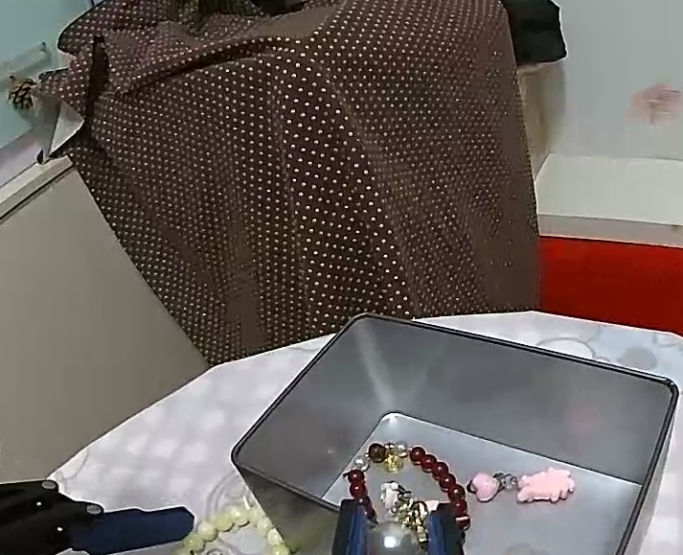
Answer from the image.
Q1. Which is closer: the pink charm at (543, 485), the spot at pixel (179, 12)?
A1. The pink charm at (543, 485), it seems.

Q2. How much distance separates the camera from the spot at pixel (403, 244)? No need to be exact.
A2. The camera is 67 cm from the spot at pixel (403, 244).

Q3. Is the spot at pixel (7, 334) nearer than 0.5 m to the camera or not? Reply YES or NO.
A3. NO

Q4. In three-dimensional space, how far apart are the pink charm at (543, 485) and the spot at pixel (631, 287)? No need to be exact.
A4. I get 86 cm.

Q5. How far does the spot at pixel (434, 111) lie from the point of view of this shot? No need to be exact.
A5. Close to 73 cm.

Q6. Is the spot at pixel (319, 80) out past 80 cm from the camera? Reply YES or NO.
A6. NO

